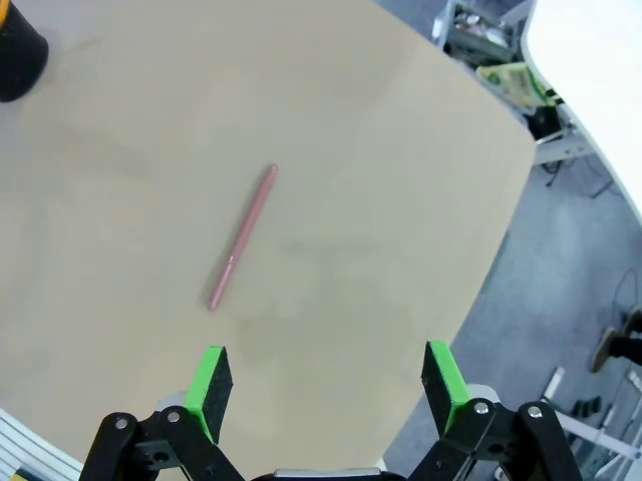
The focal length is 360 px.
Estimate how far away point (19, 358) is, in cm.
26.6
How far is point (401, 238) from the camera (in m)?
0.358
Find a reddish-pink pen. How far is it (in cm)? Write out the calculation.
Position in the image: (268, 180)
Endpoints: (210, 310), (275, 165)
Size in pixels = sqrt((275 - 210)**2 + (310 - 165)**2) = 159 px
Real size ~ 14.1 cm
Depth = focal length * real size / size in pixels = 360 * 14.1 / 159 = 31.9 cm
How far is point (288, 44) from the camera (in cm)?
32.0
